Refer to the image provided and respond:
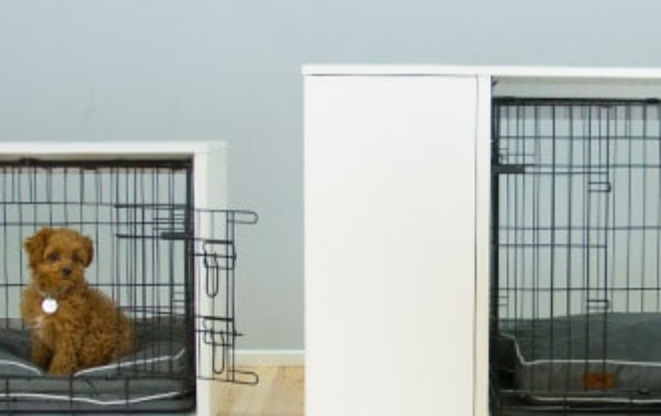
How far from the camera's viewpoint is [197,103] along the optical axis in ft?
14.8

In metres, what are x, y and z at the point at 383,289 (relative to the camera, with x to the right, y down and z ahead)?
(0.12, 0.19, 3.23)

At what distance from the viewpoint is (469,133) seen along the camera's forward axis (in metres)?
3.20

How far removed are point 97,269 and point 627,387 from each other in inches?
74.0

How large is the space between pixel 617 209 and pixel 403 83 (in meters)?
1.46

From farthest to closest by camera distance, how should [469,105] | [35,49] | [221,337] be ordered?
1. [35,49]
2. [221,337]
3. [469,105]

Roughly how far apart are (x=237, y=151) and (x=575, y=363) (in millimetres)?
1543

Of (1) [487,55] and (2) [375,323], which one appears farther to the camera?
(1) [487,55]

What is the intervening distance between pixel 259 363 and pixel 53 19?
1274mm

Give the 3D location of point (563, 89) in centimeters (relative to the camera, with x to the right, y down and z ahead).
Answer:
(74, -38, 447)

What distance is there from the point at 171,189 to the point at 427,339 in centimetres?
96

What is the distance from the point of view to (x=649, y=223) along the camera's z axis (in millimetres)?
4439

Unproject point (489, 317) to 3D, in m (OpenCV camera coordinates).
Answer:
(0.38, 0.26, 3.33)

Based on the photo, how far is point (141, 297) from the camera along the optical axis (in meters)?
4.33

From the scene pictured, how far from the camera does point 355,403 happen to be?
3.24 m

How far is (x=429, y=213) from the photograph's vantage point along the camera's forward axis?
3.21m

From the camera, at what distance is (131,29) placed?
4483mm

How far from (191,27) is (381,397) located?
1692 millimetres

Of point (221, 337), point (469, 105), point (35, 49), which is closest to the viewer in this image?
point (469, 105)

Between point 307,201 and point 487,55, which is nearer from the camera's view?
point 307,201

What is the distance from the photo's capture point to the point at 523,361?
135 inches

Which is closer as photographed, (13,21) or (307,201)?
(307,201)

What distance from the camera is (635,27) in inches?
176
